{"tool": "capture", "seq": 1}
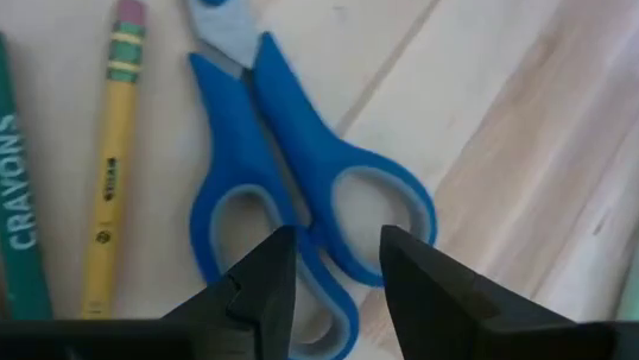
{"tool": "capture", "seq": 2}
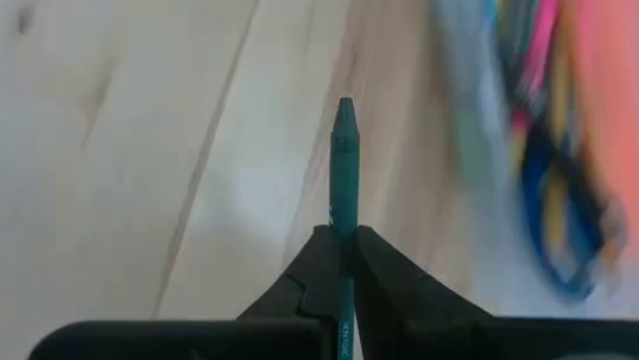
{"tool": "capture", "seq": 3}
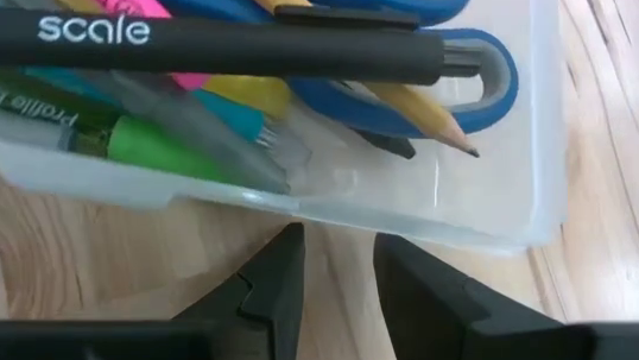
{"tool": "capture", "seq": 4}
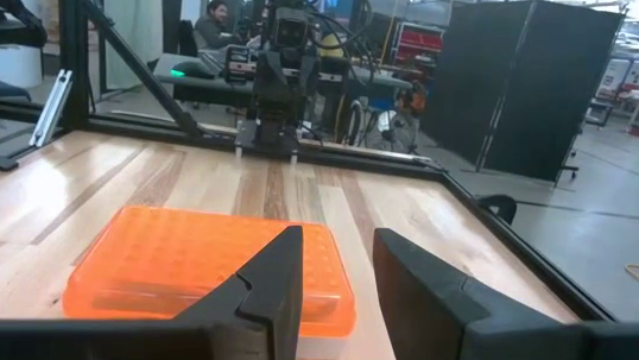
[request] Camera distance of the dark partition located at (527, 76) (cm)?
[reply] approximately 375.7 cm
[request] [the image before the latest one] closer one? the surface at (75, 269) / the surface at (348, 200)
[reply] the surface at (75, 269)
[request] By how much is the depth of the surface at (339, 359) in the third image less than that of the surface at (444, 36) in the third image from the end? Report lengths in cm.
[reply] 10.5 cm
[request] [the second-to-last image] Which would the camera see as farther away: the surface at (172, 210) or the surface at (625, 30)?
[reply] the surface at (625, 30)
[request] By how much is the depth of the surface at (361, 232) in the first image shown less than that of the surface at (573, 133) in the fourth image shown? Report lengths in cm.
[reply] 376.7 cm
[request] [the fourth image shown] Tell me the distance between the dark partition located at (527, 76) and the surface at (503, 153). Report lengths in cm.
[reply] approximately 78.6 cm
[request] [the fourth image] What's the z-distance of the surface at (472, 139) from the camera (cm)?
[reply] approximately 420.4 cm
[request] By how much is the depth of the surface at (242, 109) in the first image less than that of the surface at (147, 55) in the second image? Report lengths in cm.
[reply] 4.4 cm
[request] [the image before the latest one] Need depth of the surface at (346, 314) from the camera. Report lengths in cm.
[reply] approximately 11.1 cm
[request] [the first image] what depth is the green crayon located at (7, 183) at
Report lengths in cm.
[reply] approximately 8.6 cm
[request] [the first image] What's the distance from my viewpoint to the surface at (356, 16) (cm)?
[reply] approximately 12.3 cm
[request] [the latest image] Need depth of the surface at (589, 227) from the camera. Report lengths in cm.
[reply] approximately 320.2 cm
